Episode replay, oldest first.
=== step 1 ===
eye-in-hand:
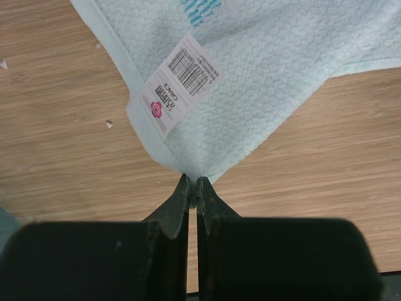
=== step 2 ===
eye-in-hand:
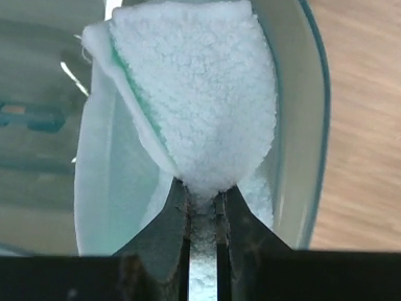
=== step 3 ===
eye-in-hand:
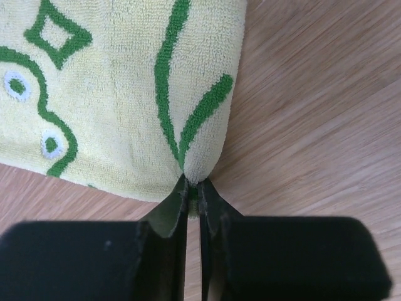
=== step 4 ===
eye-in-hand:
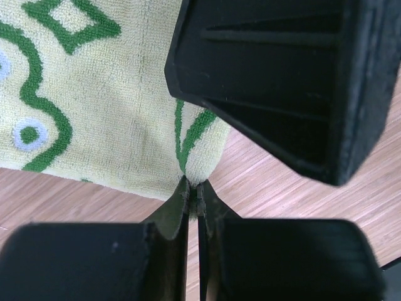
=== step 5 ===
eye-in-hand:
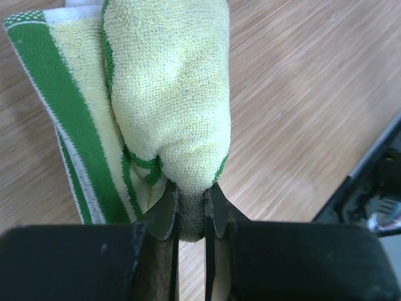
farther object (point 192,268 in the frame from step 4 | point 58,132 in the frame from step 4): Point 58,132 in the frame from step 4
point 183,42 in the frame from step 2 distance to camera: 4.8 inches
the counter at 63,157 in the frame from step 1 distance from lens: 7.7 inches
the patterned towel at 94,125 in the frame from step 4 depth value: 5.9 inches
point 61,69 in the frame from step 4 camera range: 5.5 inches
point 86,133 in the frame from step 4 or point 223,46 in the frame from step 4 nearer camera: Point 223,46 in the frame from step 4
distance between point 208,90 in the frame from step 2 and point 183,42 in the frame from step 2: 0.6 inches
